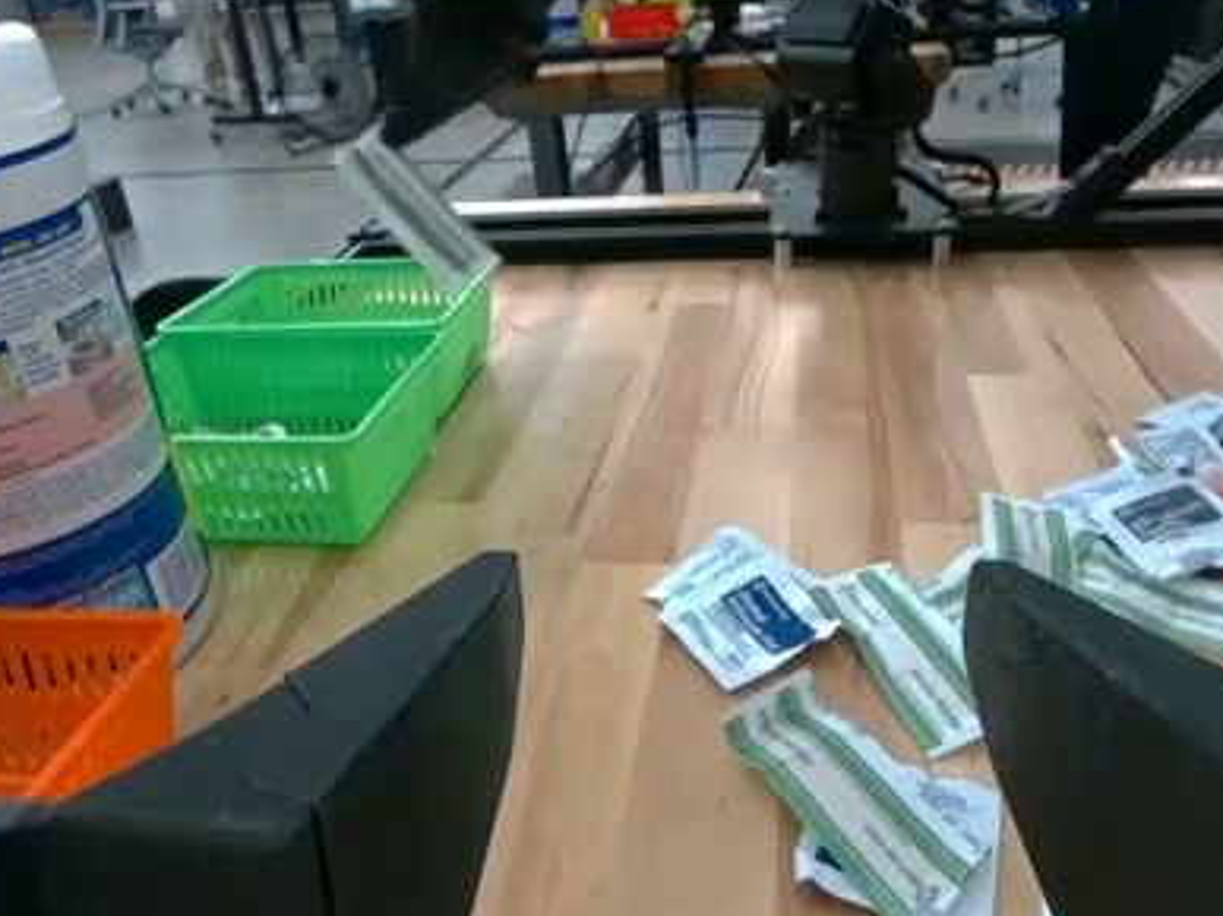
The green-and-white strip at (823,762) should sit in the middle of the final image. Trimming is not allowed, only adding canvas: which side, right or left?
right
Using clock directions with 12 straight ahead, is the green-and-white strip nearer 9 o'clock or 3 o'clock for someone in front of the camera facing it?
9 o'clock
